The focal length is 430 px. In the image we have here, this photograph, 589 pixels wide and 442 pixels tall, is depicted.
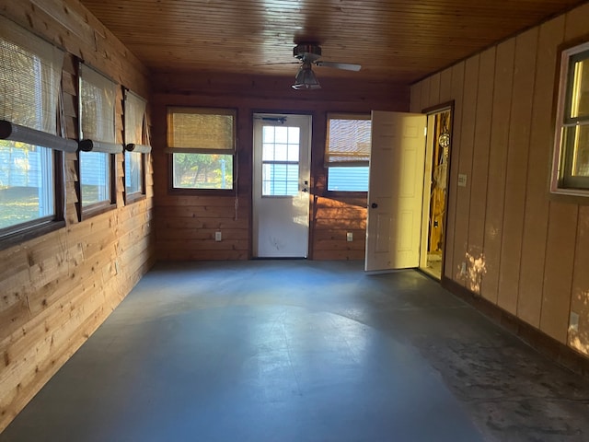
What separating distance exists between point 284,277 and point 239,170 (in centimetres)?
161

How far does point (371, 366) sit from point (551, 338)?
134cm

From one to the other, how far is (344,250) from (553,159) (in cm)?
334

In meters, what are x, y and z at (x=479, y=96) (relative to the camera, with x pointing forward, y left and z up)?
(4.07, -1.74, 1.17)

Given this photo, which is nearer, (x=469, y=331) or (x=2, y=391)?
(x=2, y=391)

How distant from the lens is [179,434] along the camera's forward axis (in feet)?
6.86

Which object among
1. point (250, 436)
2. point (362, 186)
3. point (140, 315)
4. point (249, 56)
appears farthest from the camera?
point (362, 186)

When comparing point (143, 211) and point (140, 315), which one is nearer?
point (140, 315)

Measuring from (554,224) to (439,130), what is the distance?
2.99 meters

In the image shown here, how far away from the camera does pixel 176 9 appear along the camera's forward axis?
3230 mm

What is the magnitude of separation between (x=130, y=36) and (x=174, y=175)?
2066 mm

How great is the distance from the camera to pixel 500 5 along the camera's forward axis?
297 cm

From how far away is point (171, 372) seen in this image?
2.71 metres

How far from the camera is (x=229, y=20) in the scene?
3.45 meters

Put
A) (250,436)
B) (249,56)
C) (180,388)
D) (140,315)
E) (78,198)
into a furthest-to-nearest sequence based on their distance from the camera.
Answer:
(249,56) > (140,315) > (78,198) > (180,388) > (250,436)

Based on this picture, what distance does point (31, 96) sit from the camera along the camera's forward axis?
2.32m

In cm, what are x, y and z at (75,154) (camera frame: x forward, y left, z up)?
(296, 150, 46)

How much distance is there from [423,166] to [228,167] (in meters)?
2.51

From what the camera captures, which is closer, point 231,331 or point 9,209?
point 9,209

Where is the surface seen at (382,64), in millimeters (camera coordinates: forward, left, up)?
(4859, -985, 1749)

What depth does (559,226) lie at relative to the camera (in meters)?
3.03

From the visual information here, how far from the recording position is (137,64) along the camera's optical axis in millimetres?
4730

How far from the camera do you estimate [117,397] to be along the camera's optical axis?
242 cm
